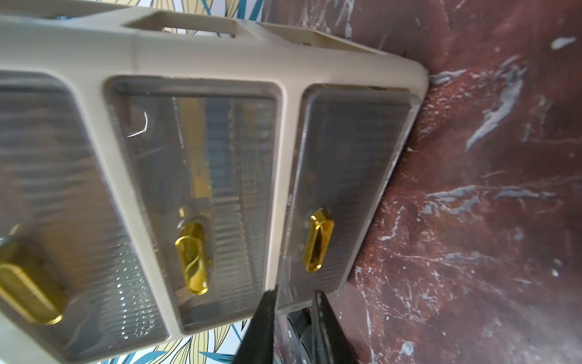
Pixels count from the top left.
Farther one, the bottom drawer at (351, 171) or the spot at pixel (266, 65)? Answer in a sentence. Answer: I think the bottom drawer at (351, 171).
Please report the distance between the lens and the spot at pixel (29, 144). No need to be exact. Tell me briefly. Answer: Close to 8 cm.
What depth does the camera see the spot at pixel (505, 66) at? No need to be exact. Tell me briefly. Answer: 10 cm or so.
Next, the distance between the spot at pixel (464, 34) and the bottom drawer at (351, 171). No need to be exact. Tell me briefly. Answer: Just about 8 cm.
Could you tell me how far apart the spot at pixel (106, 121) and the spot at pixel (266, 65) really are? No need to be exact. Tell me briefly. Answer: Roughly 6 cm in a straight line.
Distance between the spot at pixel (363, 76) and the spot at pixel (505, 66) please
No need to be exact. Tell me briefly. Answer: approx 6 cm
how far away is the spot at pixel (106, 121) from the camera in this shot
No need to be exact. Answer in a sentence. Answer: The depth is 8 cm.
